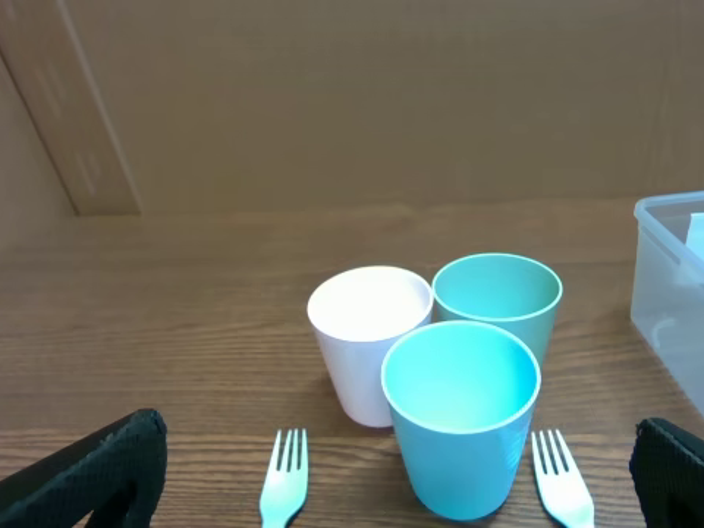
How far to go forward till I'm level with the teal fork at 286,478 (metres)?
0.12 m
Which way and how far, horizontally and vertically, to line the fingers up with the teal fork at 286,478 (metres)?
Left by 0.07 m; down by 0.16 m
